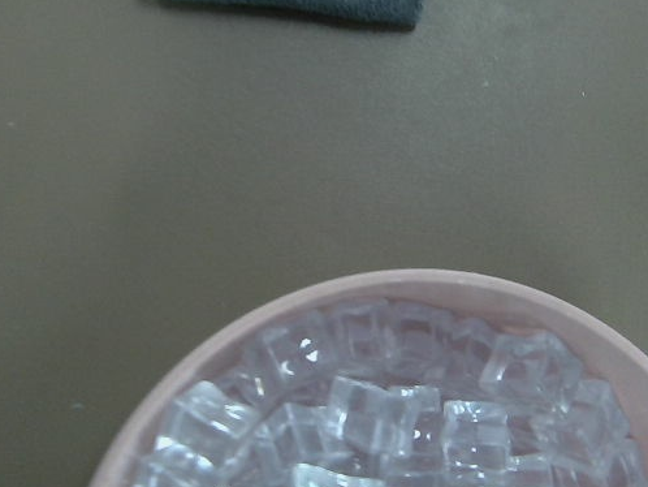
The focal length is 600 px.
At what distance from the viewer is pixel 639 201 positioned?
0.926 feet

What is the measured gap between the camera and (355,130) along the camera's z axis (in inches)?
10.69

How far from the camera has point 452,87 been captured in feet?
0.906

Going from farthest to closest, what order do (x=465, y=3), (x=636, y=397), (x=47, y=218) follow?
(x=465, y=3)
(x=47, y=218)
(x=636, y=397)

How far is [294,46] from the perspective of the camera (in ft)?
0.888

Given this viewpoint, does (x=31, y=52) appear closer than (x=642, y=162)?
Yes

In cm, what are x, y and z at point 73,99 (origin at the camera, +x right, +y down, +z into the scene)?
(-10.9, -6.3, 26.1)

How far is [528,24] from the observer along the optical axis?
0.281 meters

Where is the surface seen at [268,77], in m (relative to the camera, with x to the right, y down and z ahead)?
(-0.025, -0.074, 0.269)

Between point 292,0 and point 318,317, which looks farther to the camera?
point 292,0

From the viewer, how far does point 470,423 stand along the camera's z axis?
0.669ft

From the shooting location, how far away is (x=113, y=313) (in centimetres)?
25.9

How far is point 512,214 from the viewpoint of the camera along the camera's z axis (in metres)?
0.276

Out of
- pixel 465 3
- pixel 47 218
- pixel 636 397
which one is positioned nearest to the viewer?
pixel 636 397

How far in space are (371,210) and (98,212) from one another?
12.0 centimetres

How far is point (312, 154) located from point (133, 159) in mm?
79

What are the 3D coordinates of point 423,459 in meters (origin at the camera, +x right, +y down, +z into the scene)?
(0.033, 0.072, 0.201)

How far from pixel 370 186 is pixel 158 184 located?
0.308 feet

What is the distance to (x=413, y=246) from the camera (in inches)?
10.68

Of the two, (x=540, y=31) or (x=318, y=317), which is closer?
(x=318, y=317)

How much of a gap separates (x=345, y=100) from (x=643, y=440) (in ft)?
0.581

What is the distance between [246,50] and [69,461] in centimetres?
19.4

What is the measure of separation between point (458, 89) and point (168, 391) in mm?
184
